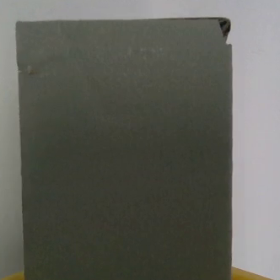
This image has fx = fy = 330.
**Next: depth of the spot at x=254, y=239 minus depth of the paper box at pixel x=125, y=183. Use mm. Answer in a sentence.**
Depth-wise, the spot at x=254, y=239 exceeds the paper box at pixel x=125, y=183 by 225 millimetres.

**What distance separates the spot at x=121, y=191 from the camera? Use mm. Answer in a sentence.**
Along the camera's viewing axis, the spot at x=121, y=191 is 63 millimetres out.

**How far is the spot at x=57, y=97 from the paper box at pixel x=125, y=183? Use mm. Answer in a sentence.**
Going straight from the spot at x=57, y=97 to the paper box at pixel x=125, y=183 covers 21 millimetres.

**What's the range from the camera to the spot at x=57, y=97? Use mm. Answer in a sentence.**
The camera is separated from the spot at x=57, y=97 by 61 millimetres.

